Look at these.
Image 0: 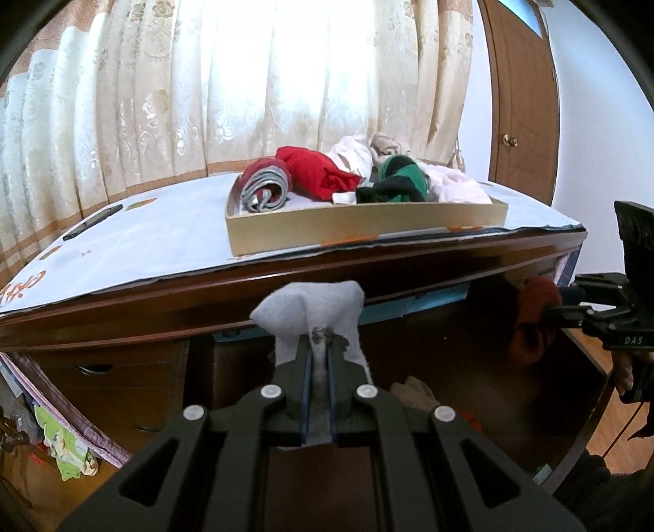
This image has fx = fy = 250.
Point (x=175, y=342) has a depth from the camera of 19.6 centimeters.
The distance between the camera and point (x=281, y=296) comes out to 12.4 centimeters.
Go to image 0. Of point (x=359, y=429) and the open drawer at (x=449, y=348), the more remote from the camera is the open drawer at (x=449, y=348).
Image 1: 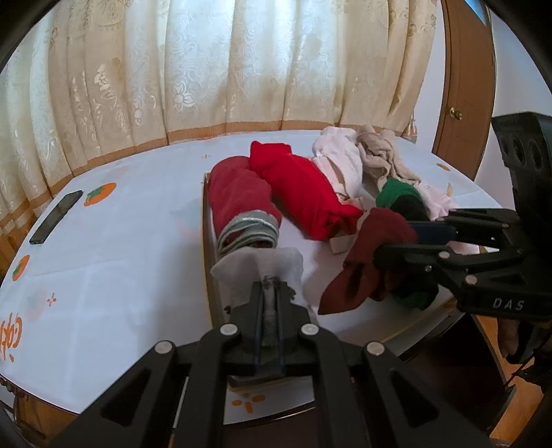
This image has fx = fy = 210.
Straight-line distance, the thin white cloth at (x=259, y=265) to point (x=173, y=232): 14.7 centimeters.
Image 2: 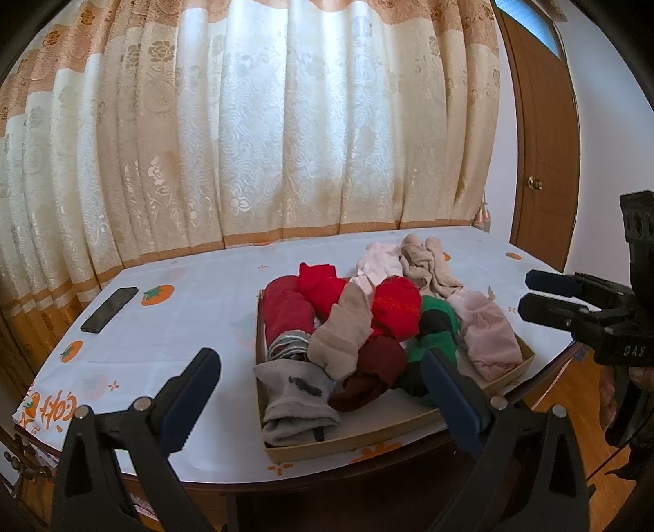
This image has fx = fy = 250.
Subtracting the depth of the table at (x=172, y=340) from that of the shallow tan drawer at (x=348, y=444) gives -14.6 centimeters.
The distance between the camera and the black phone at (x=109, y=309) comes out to 37.8 centimeters.
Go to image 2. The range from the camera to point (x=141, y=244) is 57.0 centimeters.
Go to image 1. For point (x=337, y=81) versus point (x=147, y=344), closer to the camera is point (x=147, y=344).
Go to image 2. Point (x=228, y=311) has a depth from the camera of 38.0 centimeters.
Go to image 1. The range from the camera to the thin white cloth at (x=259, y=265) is 12.1 centimeters.
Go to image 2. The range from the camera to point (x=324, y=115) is 52.1 centimeters.
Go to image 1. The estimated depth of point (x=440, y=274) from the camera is 8.8 centimeters.
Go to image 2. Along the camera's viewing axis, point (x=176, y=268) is 55.0 centimeters out.
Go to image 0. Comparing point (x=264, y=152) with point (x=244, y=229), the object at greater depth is point (x=264, y=152).
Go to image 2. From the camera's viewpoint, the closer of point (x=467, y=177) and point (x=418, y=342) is point (x=418, y=342).
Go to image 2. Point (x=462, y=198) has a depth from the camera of 69.4 centimeters.
